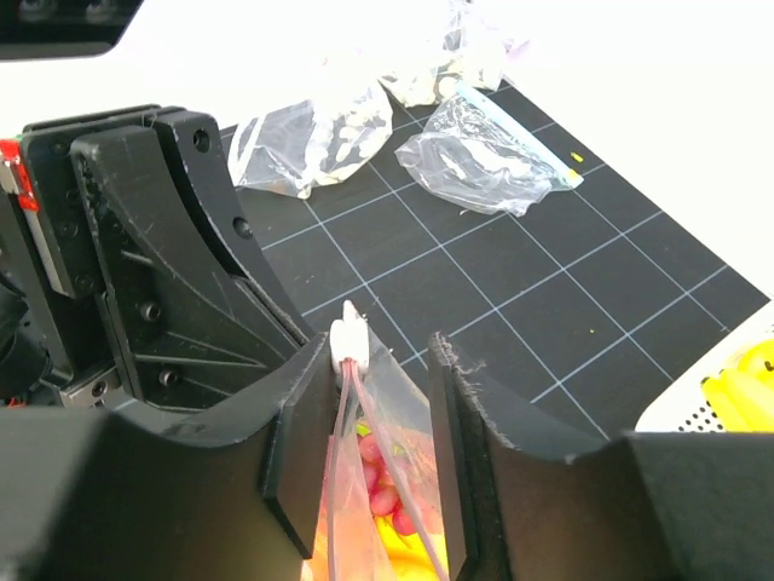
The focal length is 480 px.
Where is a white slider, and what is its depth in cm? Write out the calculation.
Location: (351, 343)
Edge pixels: (329, 338), (367, 336)
Size in the image = sqrt((367 - 329)^2 + (338 - 336)^2) = 38 px
True size: about 1.2 cm
Distance = focal length * true size / size in the image = 480 * 1.2 / 38 = 15.2 cm
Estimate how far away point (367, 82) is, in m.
0.62
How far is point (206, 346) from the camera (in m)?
0.17
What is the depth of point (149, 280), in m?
0.16
